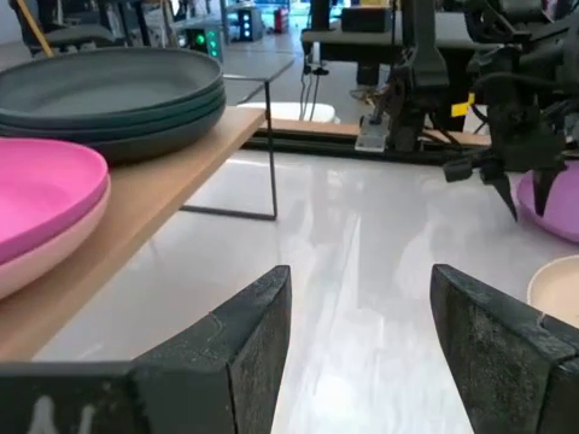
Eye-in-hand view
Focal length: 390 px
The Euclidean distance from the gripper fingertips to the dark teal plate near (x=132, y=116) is 24.3 cm.
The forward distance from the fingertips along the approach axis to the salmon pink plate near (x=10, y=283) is 4.8 cm.
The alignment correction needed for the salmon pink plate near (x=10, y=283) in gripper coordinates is 14.5 cm left and 2.6 cm down.
